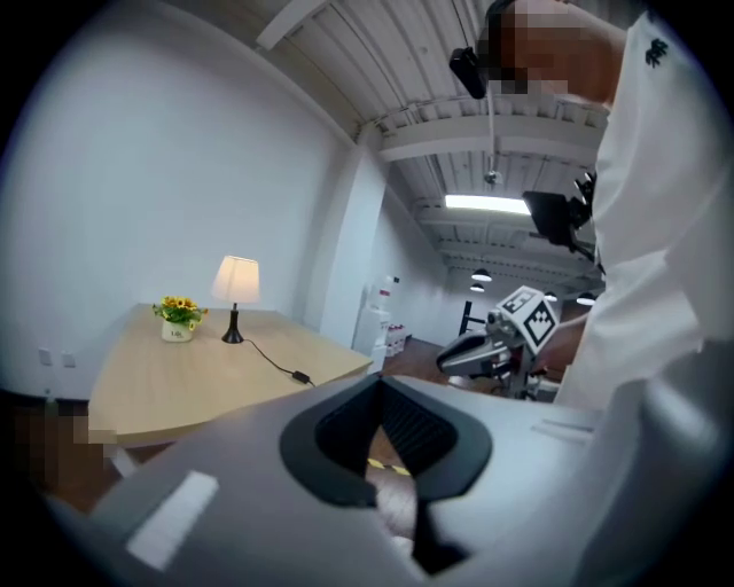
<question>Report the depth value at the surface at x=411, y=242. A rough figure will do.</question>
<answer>326 cm</answer>
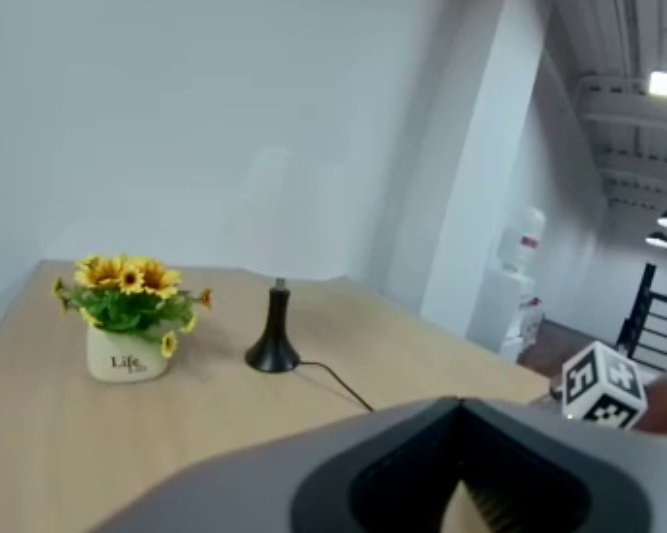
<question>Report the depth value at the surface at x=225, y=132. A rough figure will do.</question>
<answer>86 cm</answer>
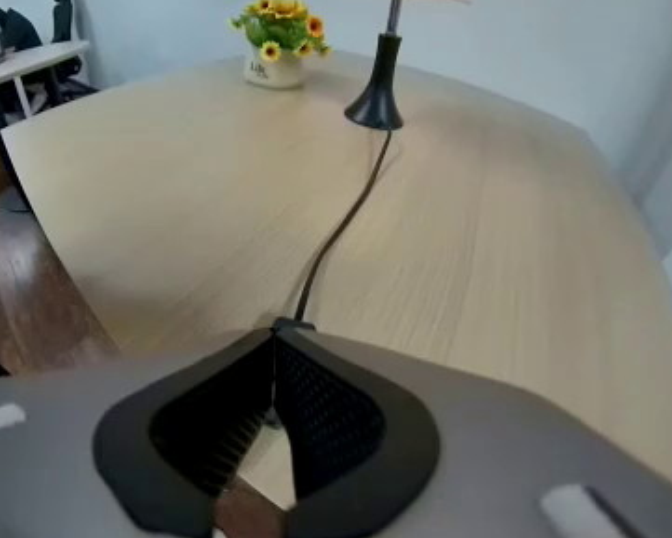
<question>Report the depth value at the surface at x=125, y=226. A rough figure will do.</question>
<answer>19 cm</answer>
